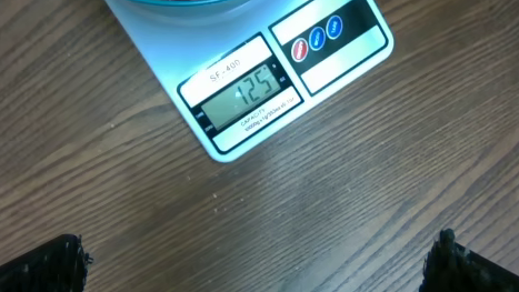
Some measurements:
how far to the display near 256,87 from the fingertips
Roughly 16.5 centimetres

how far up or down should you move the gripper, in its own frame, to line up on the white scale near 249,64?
0.4 centimetres up

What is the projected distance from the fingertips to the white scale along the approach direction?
Roughly 16.7 centimetres

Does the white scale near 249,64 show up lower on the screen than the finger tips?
No

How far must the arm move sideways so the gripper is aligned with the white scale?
0.8 centimetres to the left

